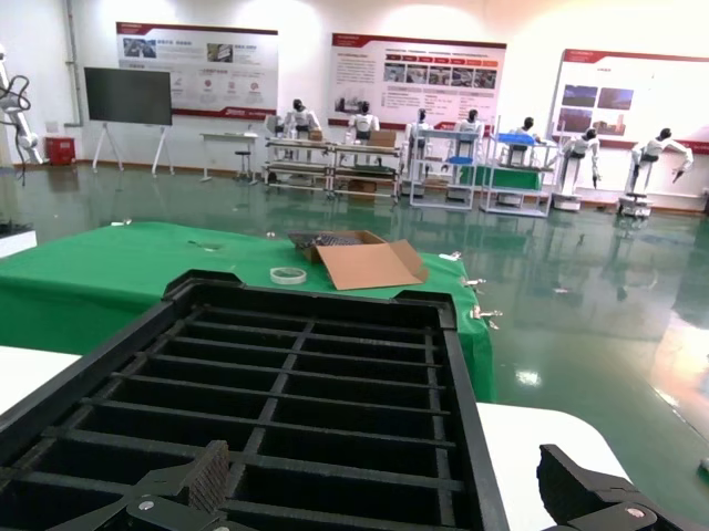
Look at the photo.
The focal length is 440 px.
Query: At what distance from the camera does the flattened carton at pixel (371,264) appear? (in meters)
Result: 0.99 m
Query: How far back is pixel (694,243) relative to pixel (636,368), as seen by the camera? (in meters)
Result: 2.65 m
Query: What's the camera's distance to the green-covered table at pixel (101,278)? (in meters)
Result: 0.86 m
